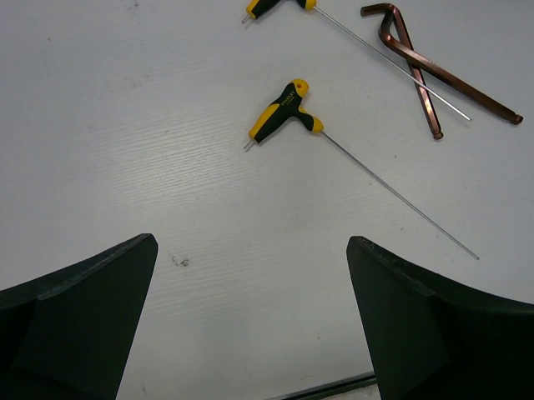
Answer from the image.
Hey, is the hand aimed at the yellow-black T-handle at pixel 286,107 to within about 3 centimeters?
no
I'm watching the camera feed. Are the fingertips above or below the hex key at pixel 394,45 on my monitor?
In the picture, the fingertips are below the hex key at pixel 394,45.
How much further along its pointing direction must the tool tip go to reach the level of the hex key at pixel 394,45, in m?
Still 0.249 meters.
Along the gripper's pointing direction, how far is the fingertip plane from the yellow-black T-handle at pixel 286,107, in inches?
It's 7.5 inches.
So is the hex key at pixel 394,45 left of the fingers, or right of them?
Confirmed: right.
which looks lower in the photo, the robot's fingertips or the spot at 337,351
In the photo, the spot at 337,351 appears lower than the robot's fingertips.
